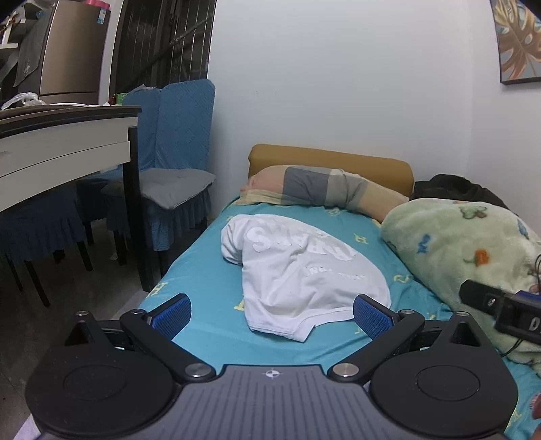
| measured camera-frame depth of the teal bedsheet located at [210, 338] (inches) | 14 |
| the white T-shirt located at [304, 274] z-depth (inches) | 17 |
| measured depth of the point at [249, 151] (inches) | 53 |
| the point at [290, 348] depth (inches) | 14 |
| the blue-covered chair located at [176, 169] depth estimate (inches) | 47 |
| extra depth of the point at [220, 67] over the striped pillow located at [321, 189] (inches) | 11 |
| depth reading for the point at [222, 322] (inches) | 15 |
